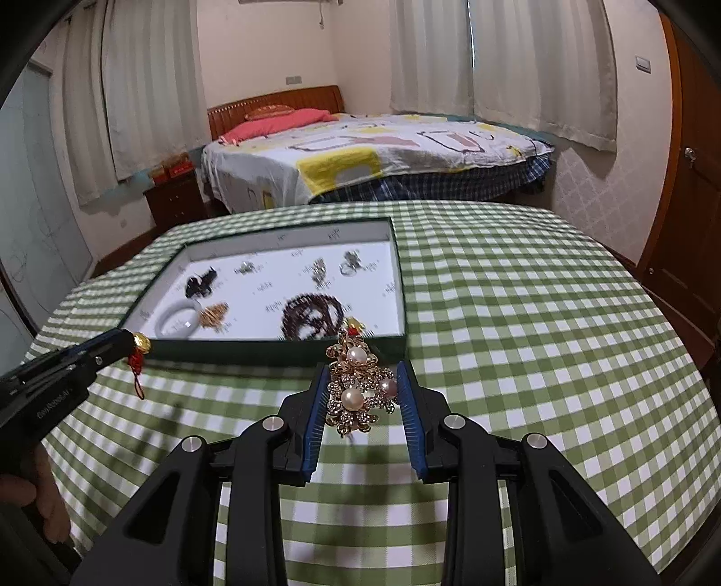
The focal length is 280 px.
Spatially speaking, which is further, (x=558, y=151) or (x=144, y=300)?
(x=558, y=151)

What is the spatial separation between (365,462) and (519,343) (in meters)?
0.166

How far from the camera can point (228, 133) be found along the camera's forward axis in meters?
1.780

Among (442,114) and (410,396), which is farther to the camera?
(442,114)

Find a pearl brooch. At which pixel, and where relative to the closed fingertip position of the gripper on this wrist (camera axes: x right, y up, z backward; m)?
[361,390], offset (-0.002, -0.002, 0.013)

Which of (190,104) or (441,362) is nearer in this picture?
(441,362)

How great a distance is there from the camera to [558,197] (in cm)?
125.9

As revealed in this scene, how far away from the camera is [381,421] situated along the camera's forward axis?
18.1 cm

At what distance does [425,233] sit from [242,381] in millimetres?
309

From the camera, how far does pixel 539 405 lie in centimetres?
17.0

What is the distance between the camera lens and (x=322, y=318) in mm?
258

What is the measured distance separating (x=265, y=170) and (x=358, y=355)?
2.448ft

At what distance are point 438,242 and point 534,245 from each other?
150mm

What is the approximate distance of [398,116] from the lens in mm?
1693

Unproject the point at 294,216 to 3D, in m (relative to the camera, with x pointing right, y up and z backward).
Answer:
(-0.138, 0.172, -0.524)

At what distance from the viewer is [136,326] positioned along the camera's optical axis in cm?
26.5

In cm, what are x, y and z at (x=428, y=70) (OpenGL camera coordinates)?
(44.8, 160.1, -137.7)

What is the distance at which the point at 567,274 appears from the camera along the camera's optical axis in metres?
0.289
